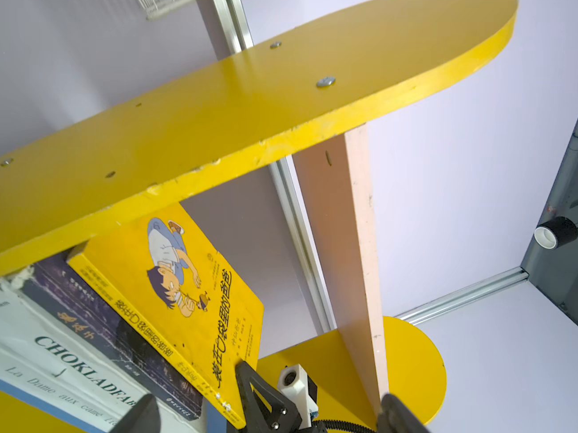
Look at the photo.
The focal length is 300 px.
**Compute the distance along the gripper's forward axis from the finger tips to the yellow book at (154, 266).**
Still 0.145 m.

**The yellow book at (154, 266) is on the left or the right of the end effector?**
Left for the yellow book at (154, 266).

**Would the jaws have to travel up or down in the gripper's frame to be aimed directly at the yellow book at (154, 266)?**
Shift down.

